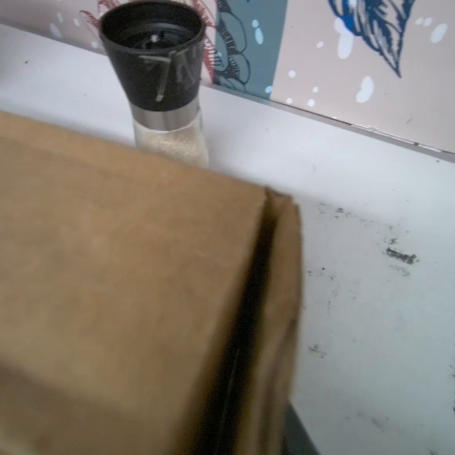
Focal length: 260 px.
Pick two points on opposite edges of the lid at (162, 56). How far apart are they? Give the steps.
Real size ≈ 5.1 cm
Edges: (109, 56), (202, 56)
Size in pixels = 202 - 109 = 93 px
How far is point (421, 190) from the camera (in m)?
0.271
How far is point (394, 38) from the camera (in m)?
0.277
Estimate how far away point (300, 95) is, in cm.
35.2
